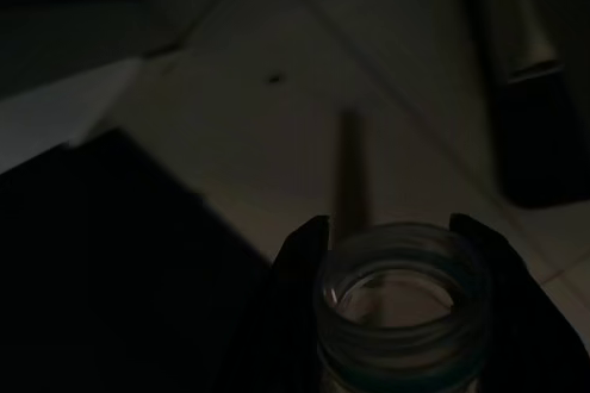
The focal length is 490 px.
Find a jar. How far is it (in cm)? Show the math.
Pixel: (409, 369)
Endpoints: (318, 341), (486, 341)
Span in the image = 486 − 318 = 168 px
Physical span ≈ 2.5 cm
Depth = focal length × physical span ÷ span in the image = 490 × 2.5 ÷ 168 = 7.3 cm
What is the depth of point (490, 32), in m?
0.554
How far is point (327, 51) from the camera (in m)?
0.602
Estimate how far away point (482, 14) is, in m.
0.550
